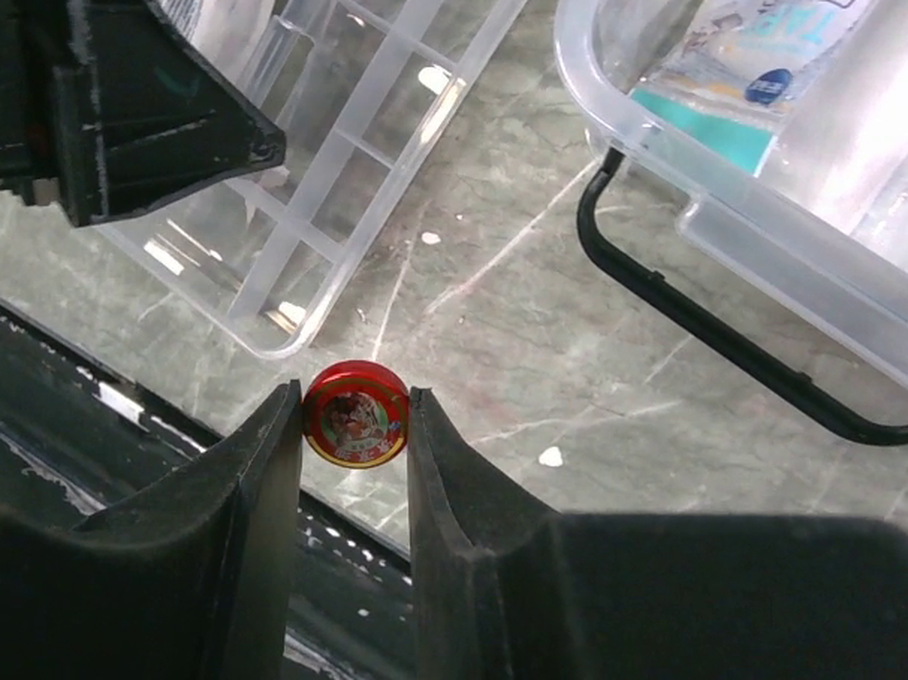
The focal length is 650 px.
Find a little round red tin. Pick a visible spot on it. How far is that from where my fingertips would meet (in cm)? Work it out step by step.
Where the fingertips would meet: pixel (356, 400), depth ~ 14.9 cm
Little round red tin: pixel (358, 395), depth ~ 14.6 cm
Ahead = object depth - fingertip depth = 14.6 - 14.9 = -0.3 cm
Right of the fingertips ~ 0.1 cm
Down from the fingertips ~ -0.1 cm
Distance = sqrt(ahead**2 + right**2 + down**2) = sqrt((-0.3)**2 + 0.1**2 + (-0.1)**2) = 0.3 cm
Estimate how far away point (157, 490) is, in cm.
8.6
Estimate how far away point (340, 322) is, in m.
0.300
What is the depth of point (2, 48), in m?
0.167
